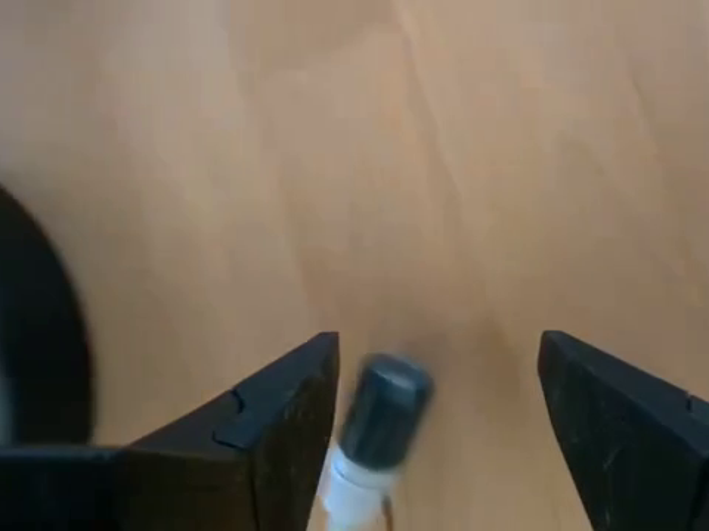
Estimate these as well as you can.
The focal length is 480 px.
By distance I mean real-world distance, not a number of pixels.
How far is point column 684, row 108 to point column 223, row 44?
13.0 centimetres
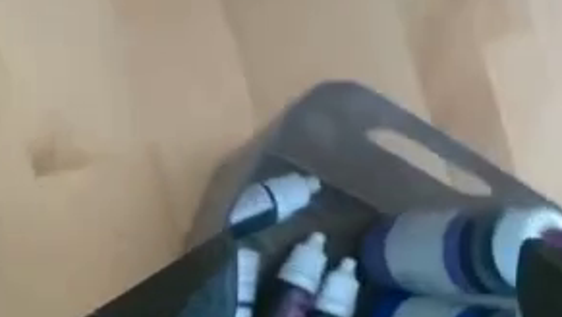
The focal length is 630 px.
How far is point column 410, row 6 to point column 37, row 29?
18.0 centimetres
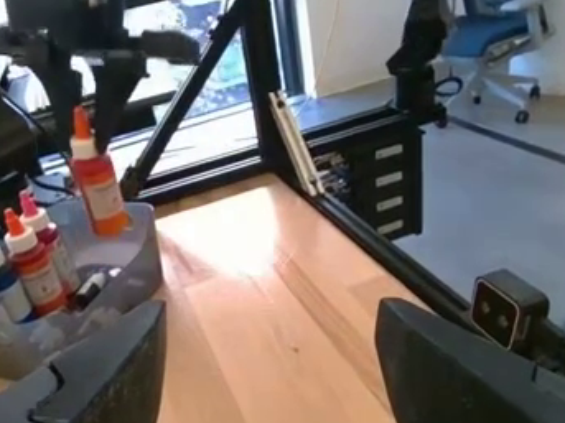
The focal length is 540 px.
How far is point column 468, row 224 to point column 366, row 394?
188.3 centimetres
